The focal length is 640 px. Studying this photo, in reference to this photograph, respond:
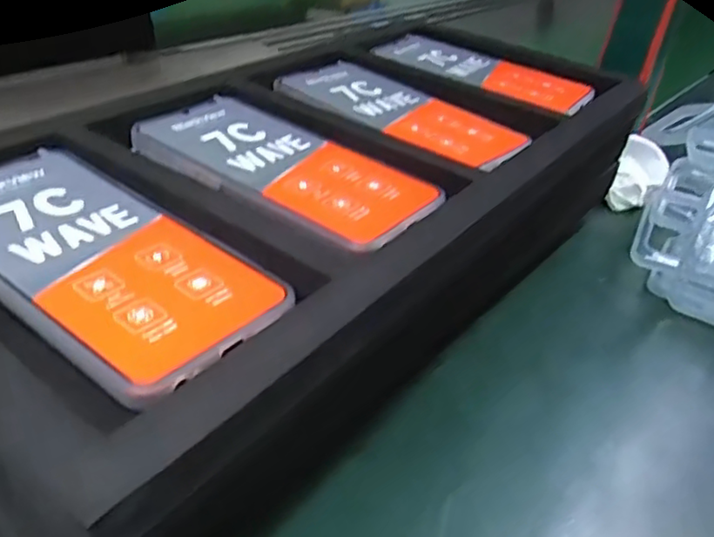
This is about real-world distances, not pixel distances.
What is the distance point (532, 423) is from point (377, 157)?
166 millimetres

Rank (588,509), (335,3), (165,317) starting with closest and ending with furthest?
(165,317) < (588,509) < (335,3)

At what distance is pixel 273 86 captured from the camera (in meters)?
0.430

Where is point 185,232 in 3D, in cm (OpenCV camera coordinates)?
(-7.4, -1.6, 27.6)

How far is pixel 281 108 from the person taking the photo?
39.8cm

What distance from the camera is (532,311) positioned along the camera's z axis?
16.97 inches

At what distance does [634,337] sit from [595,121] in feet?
0.478

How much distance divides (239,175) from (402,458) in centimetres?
16.5

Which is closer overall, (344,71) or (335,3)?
(344,71)

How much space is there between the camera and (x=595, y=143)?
41.0 centimetres

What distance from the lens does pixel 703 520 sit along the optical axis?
12.41 inches

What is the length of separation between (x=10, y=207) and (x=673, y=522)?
34.1 cm

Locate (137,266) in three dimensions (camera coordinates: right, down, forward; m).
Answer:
(-0.087, -0.001, 0.254)

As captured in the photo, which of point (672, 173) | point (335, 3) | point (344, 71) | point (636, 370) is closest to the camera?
point (636, 370)

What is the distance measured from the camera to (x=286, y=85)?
16.87 inches

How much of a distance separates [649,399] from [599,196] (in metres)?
0.194

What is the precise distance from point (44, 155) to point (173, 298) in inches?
5.11

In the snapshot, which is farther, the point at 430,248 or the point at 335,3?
the point at 335,3

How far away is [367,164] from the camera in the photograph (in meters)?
0.346

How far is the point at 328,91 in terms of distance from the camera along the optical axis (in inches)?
16.95

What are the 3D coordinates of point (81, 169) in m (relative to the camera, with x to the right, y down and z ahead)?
(-0.133, -0.048, 0.310)

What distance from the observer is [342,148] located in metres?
0.357

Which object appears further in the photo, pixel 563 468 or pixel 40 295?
pixel 563 468
